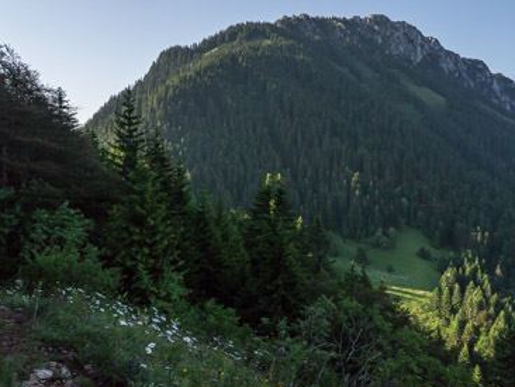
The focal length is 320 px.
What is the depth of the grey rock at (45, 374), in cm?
381.5
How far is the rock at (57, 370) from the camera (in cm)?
400.8
